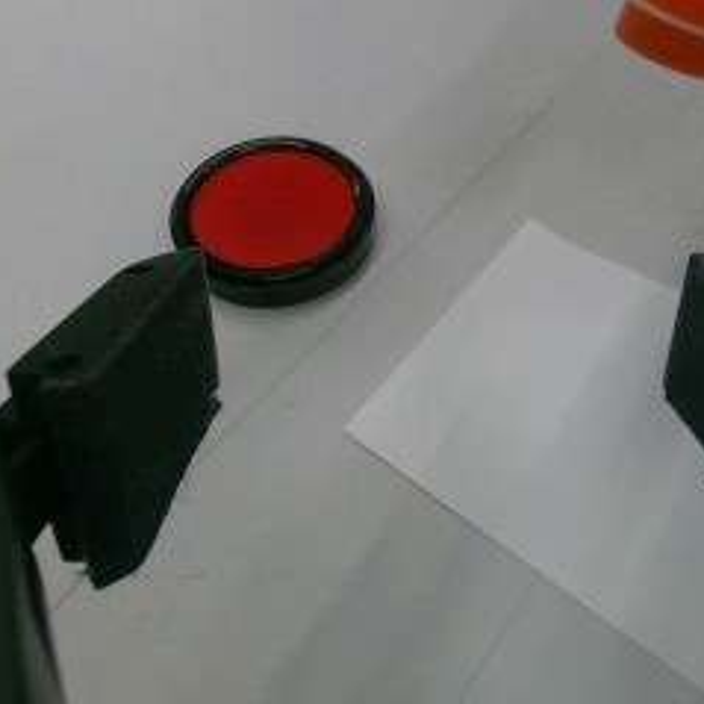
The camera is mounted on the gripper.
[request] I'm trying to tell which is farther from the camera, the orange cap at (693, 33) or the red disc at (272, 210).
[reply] the red disc
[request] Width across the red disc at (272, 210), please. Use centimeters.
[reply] 5.5 centimeters
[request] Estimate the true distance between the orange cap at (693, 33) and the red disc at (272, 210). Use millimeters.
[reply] 138 millimeters
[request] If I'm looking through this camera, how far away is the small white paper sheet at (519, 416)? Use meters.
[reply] 0.186 meters
